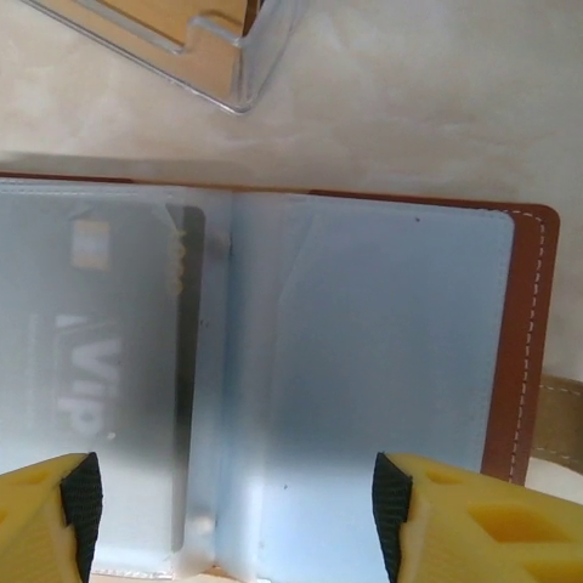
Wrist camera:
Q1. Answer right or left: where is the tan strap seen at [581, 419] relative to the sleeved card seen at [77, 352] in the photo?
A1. right

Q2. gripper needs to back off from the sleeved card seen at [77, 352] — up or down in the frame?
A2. down

